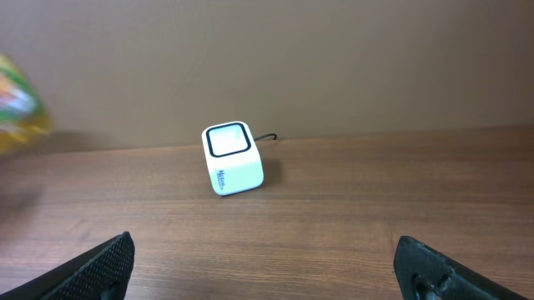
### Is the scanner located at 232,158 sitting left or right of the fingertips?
left

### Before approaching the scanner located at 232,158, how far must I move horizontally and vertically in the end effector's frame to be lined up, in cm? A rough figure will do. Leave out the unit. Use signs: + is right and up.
[-6, -13]

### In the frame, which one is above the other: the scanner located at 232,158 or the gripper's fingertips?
the scanner located at 232,158

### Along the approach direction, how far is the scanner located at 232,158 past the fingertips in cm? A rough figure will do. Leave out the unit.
33

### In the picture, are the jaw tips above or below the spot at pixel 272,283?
above

